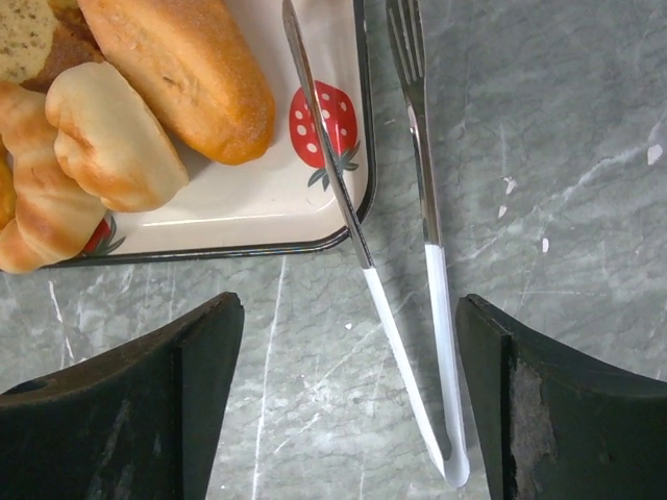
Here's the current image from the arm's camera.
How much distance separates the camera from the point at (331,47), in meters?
Approximately 0.260 m.
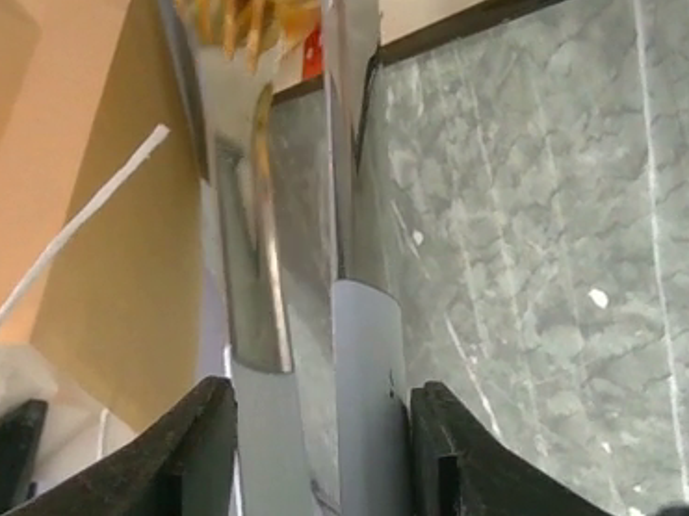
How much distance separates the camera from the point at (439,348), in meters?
Approximately 0.386 m.
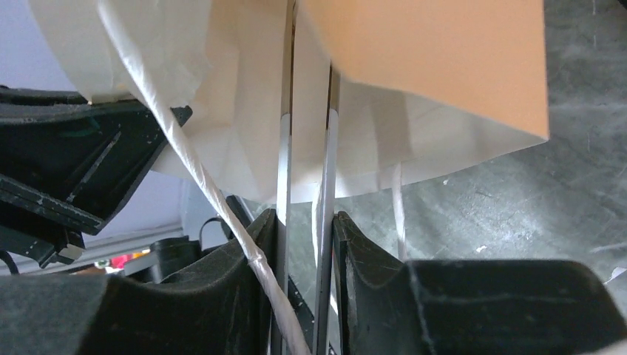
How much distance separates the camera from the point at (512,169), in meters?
Approximately 0.182 m.
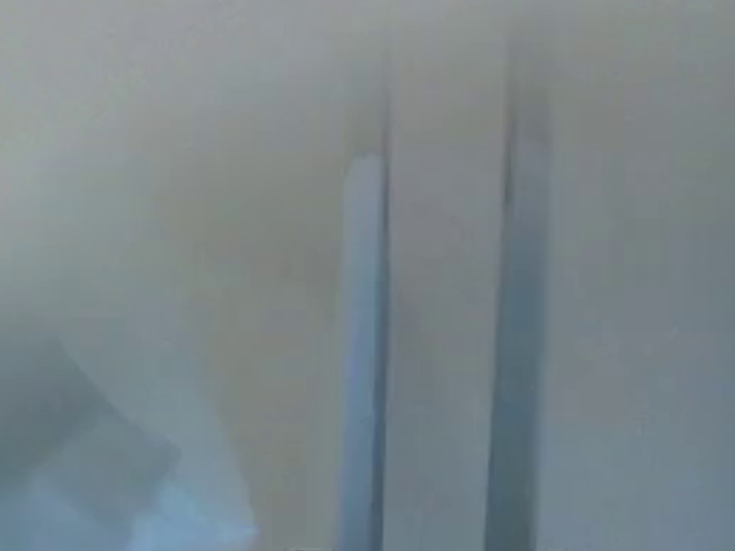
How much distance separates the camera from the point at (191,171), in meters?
Approximately 0.186 m.
